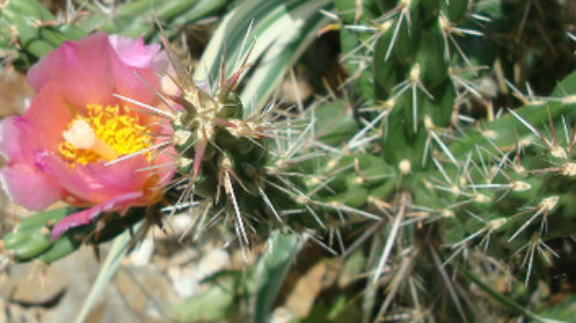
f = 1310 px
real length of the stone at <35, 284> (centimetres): 3
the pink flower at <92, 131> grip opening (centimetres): 6
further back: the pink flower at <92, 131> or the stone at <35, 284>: stone
